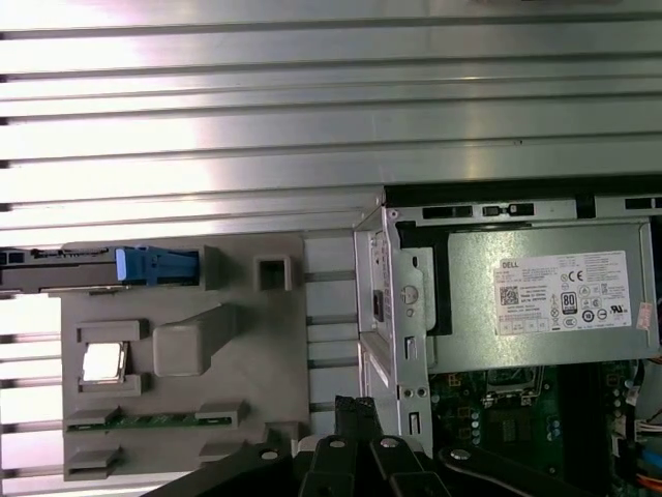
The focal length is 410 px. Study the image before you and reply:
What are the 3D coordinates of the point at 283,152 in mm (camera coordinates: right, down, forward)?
(-44, -93, 381)

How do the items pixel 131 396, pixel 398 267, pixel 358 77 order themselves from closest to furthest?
pixel 398 267, pixel 131 396, pixel 358 77

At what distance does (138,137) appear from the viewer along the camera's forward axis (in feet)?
1.235

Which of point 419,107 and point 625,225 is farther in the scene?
point 419,107

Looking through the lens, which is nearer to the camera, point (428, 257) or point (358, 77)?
point (428, 257)

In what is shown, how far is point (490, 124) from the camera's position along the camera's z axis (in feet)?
1.279

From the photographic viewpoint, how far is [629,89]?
396 mm

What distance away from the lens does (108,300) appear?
362 millimetres

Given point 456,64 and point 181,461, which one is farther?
point 456,64

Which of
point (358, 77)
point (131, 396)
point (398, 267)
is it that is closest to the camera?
point (398, 267)

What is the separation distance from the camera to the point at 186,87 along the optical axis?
379 millimetres

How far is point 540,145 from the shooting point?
0.391 m

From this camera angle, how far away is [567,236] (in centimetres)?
22.6

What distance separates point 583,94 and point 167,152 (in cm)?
40.3

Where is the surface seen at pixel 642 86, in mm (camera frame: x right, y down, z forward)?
(306, -163, 397)

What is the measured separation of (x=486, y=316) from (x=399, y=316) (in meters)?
0.053

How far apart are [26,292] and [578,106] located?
471 mm

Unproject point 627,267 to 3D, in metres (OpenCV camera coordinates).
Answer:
(0.166, 0.008, 0.227)

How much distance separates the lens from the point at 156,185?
0.376 m

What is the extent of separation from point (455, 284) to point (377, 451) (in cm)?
13.0

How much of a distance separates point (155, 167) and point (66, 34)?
0.150 meters

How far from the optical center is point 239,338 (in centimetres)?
36.8

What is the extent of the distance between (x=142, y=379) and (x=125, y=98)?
10.05 inches
